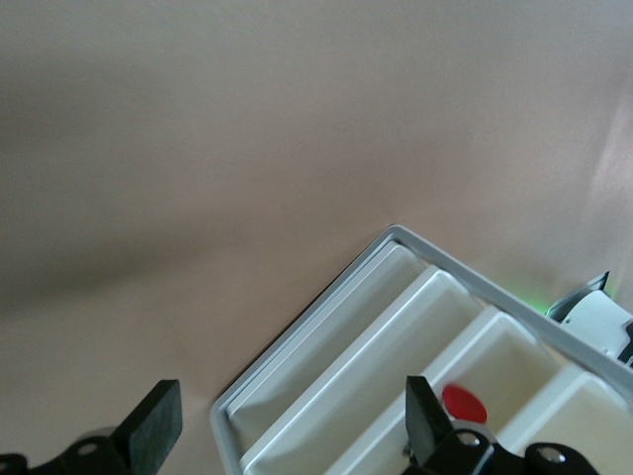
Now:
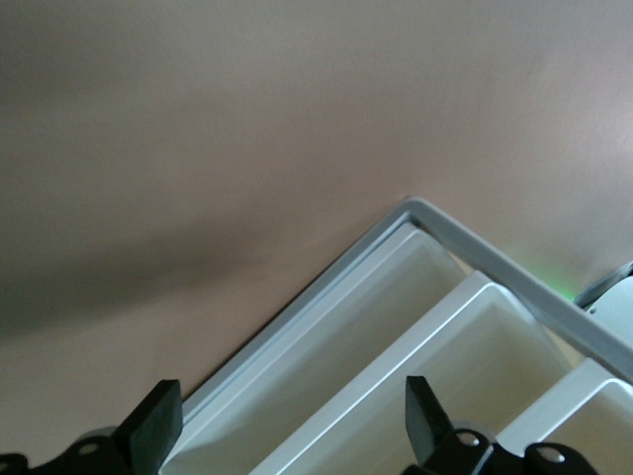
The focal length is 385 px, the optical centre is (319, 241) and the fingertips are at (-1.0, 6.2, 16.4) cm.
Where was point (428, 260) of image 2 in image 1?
[409, 267]
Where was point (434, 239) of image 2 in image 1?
[410, 251]
